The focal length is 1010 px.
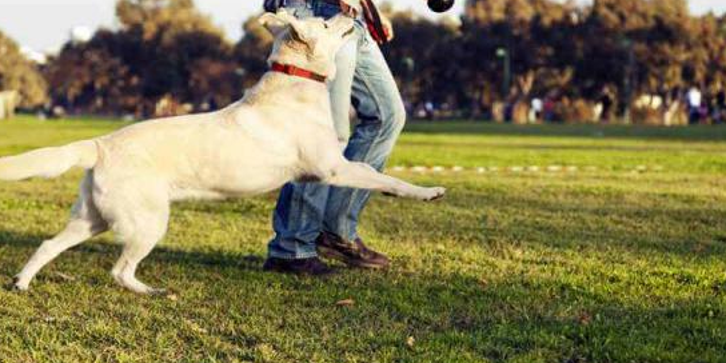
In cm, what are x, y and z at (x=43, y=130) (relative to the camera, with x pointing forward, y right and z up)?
(3513, -1110, 178)

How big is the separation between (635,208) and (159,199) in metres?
5.28

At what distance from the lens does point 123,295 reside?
15.8 ft

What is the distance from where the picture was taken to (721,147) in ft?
71.6

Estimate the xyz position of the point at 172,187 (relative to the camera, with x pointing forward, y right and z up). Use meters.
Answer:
(4.76, -0.89, -0.03)

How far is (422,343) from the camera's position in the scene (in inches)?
151

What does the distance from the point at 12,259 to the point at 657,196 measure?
20.8 ft

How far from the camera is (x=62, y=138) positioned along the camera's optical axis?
26.3 m

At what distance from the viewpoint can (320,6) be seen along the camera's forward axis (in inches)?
217

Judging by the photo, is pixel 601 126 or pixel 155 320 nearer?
pixel 155 320

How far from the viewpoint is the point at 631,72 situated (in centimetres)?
6100

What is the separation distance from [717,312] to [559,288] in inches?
32.9

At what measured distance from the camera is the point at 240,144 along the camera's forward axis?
4.78 meters

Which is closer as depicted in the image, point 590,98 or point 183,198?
point 183,198

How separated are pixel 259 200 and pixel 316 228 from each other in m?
3.82

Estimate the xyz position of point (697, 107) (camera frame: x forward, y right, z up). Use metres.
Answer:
(60.16, 19.90, 4.41)

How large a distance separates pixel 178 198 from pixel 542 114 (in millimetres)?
63539

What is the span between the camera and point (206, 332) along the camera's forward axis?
13.2ft

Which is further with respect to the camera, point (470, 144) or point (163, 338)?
point (470, 144)

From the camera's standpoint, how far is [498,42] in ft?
219

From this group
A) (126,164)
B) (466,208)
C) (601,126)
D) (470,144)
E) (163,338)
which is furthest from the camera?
(601,126)

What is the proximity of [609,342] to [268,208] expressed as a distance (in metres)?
5.34

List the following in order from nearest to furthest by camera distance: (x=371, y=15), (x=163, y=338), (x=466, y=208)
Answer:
(x=163, y=338) → (x=371, y=15) → (x=466, y=208)
